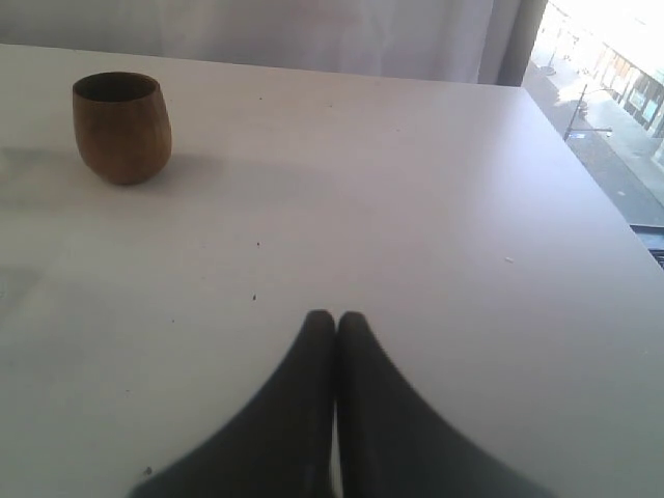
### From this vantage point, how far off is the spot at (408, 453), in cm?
Somewhere near 6.5 cm.

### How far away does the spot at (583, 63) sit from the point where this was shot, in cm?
The spot at (583, 63) sits about 191.5 cm away.

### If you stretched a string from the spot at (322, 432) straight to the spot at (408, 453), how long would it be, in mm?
I get 14 mm.

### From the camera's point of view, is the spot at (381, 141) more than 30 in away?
No

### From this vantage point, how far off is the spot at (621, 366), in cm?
It's roughly 32.1 cm from the lens.

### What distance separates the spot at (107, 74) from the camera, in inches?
Maybe 17.1 in.

